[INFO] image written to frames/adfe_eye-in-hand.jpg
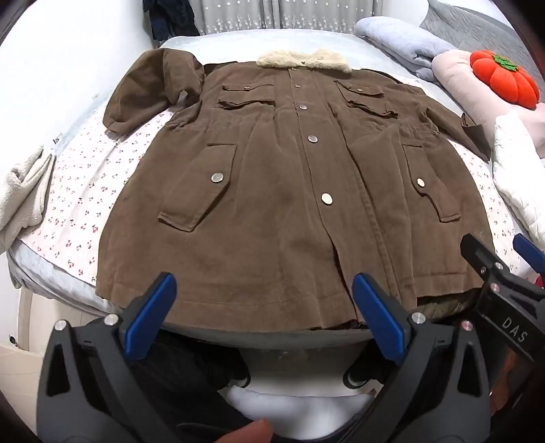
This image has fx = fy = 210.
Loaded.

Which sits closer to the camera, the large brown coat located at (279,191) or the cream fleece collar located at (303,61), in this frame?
The large brown coat
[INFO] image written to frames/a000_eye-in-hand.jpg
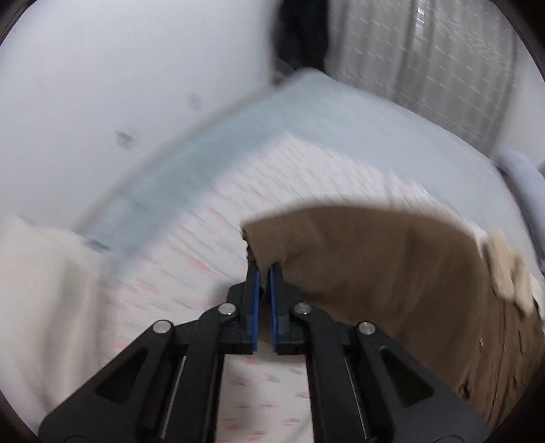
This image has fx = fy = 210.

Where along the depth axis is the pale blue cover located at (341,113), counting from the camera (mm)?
703 mm
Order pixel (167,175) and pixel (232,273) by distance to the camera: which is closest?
Pixel (232,273)
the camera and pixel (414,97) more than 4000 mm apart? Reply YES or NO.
NO
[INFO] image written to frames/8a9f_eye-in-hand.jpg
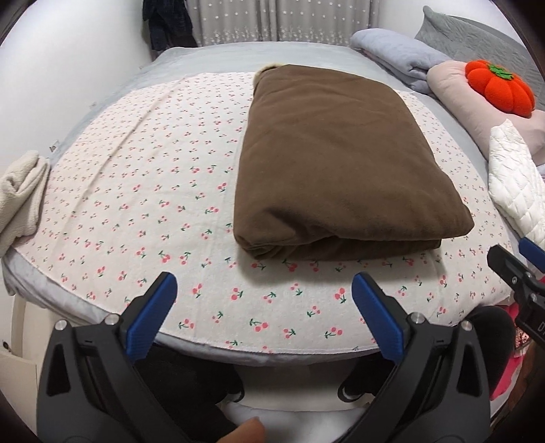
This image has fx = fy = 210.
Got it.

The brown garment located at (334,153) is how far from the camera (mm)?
205 mm
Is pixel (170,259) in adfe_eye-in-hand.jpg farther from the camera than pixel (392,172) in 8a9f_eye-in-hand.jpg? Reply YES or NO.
YES
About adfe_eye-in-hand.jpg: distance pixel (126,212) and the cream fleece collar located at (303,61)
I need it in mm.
583 mm
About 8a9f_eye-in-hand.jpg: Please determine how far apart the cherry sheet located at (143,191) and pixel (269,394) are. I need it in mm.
618 mm
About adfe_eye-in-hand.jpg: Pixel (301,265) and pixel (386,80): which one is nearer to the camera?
Pixel (301,265)
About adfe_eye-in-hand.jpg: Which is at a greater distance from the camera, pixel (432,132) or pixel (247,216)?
Pixel (432,132)
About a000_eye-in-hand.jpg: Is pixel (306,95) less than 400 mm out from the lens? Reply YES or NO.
NO
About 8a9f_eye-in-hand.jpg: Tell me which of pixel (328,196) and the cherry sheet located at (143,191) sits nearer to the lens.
Pixel (328,196)
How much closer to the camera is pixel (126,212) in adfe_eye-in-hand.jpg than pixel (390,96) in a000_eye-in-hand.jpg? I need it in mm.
1475 mm
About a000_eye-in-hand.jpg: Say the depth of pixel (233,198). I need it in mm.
345 mm
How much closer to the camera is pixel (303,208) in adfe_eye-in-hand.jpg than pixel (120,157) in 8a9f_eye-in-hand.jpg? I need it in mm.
133 mm
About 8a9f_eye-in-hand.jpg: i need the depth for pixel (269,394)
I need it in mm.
454 mm
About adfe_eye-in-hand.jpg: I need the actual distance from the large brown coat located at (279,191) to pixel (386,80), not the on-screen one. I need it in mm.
508 mm
